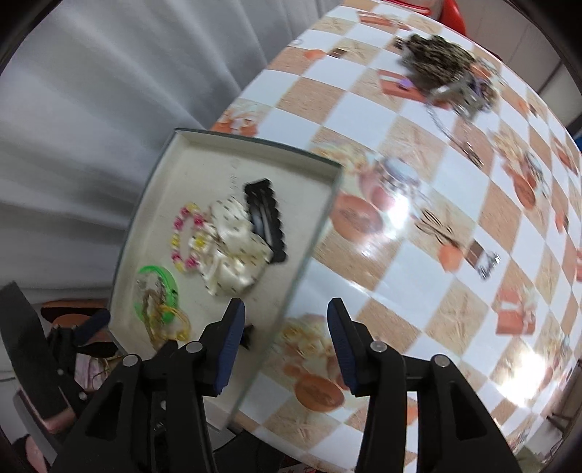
point (x=223, y=177) depth from viewpoint (inches) = 9
point (x=168, y=220) depth from viewpoint (inches) = 10
point (x=343, y=150) depth from viewpoint (inches) = 8
point (x=124, y=338) depth from viewpoint (inches) = 9
point (x=312, y=307) depth from viewpoint (inches) = 8
point (x=157, y=305) depth from viewpoint (inches) = 8
Euclidean distance point (x=168, y=220) to point (x=157, y=305) (inches) = 4
depth reading for point (x=254, y=318) (inches) = 8
